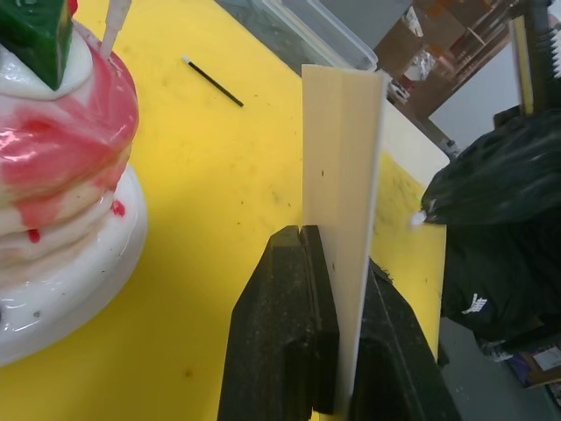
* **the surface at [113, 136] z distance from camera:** 10.2 cm
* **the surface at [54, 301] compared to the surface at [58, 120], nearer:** The surface at [58, 120]
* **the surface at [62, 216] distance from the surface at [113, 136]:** 2.7 cm
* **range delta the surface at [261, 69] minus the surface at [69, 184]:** 24.6 cm
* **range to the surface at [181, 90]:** 24.0 cm
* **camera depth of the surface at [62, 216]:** 9.9 cm
